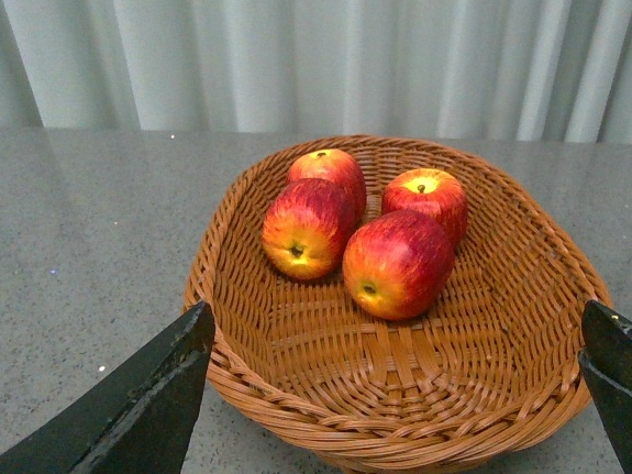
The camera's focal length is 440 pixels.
Give me the fingertip distance to the apple basket at (451, 388). Measure in m.
=> 0.173
